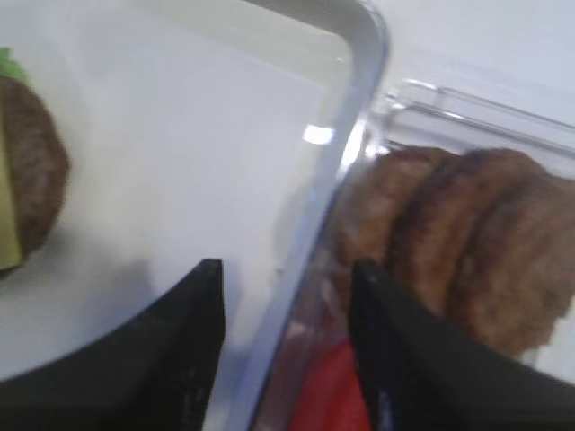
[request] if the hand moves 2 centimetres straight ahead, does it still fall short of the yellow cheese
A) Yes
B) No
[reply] A) Yes
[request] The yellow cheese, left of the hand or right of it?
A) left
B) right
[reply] A) left
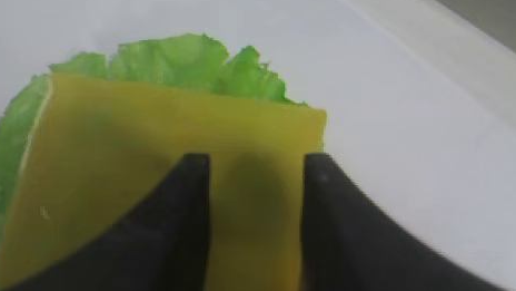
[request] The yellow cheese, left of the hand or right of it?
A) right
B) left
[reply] B) left
